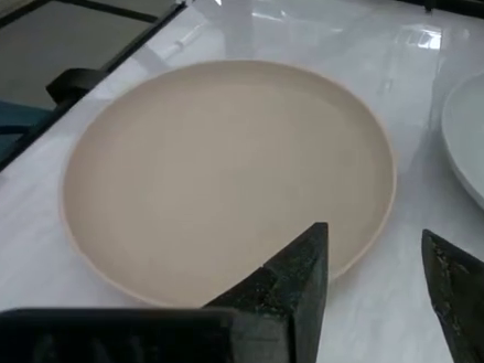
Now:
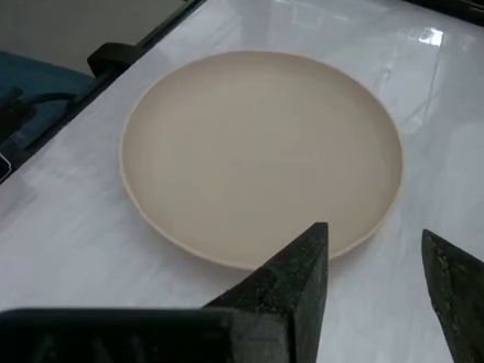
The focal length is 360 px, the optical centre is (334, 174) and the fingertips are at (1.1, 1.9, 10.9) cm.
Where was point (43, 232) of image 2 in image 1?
out of view
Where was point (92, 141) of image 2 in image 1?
[42, 173]
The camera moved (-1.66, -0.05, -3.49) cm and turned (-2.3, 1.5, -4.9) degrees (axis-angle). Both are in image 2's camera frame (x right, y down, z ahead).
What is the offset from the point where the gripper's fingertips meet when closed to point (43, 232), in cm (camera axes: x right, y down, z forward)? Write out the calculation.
Match in image 1: out of view, so can't triangulate
Depth by eye ≈ 21.5 cm
Right of the camera ≈ -17.7 cm
Down from the camera ≈ 3.5 cm
Offset = (right, down, depth) - fingertips = (-17.7, 3.5, 21.5) - (1.1, 1.9, 10.9) = (-18.8, 1.6, 10.6) cm
Between the fingers? no
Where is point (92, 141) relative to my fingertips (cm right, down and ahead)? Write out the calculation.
Match in image 1: (42, 173)
Lens distortion: small
Without the rotation = (42, 173) rotated by (2.3, -1.5, 4.9) degrees = (27, 132)
Disparity in x = 27 - 92 = -65 px
Pixels from centre = 27 - 334 = -307 px
Depth = (focal length · move right - pixels from centre · move ahead) / disparity = (360 · (-1.66) - (-307) · (-3.49)) / (-65) = (-597.6 - 1071.43) / (-65) = -1669.03 / (-65) = 25.7 cm
Right of the camera ≈ -17.6 cm
Down from the camera ≈ -2.3 cm
Offset = (right, down, depth) - fingertips = (-17.6, -2.3, 25.7) - (1.1, 1.9, 10.9) = (-18.7, -4.2, 14.8) cm
Between the fingers? no
